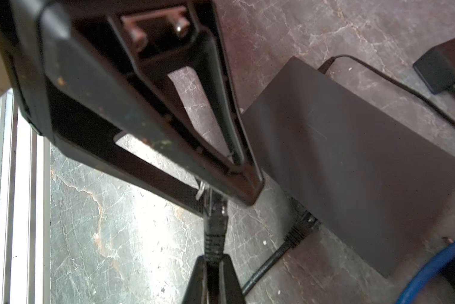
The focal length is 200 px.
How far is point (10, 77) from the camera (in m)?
0.079
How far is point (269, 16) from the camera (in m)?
0.244
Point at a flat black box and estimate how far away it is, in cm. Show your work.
Pixel: (344, 153)
Edges: (307, 209), (381, 111)
Apparent span = √((381 - 307)² + (209 - 111)²) = 123 px
Real span ≈ 10.2 cm
Distance from the camera = focal length × real span / apparent span = 200 × 10.2 / 123 = 16.6 cm
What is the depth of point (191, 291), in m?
0.074
